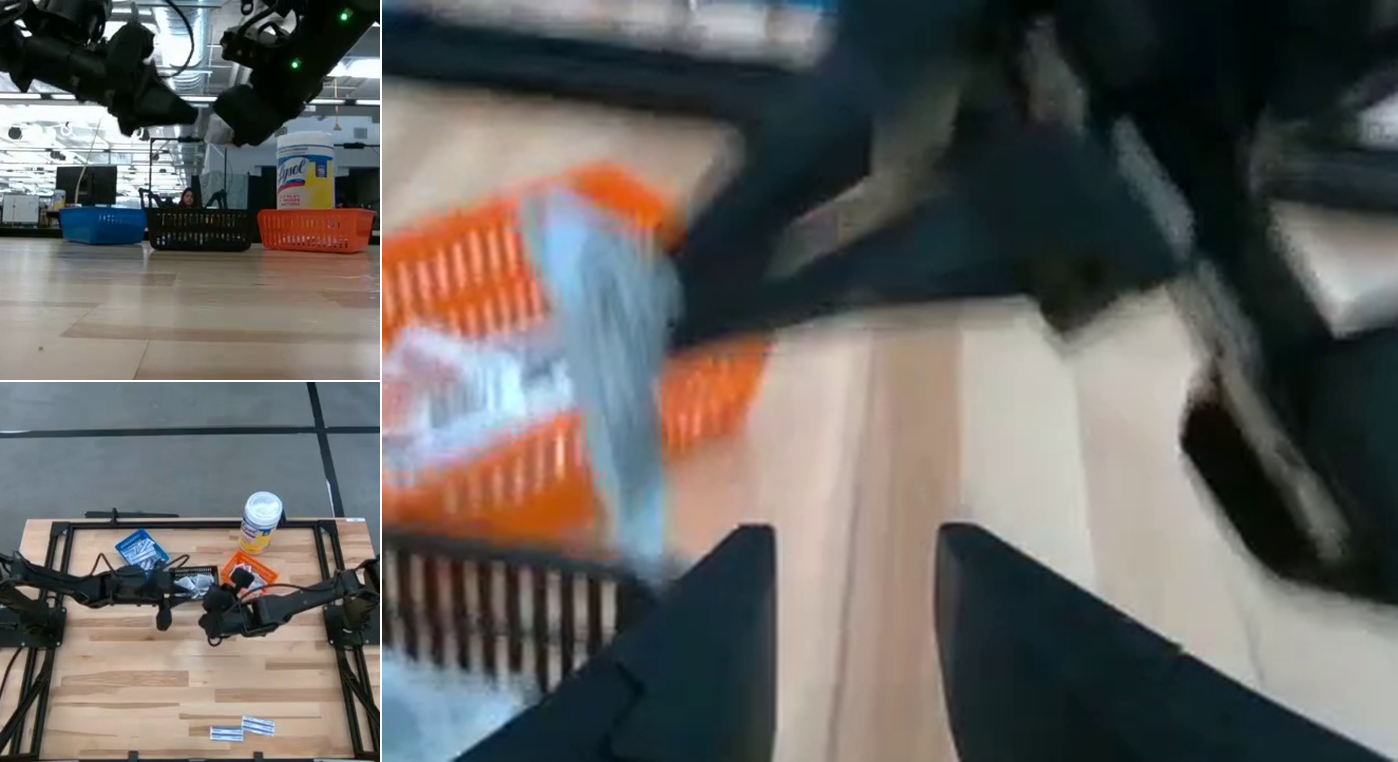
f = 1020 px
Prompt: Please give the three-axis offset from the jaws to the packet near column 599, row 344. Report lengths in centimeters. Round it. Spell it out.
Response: four centimetres to the left, one centimetre up, six centimetres forward

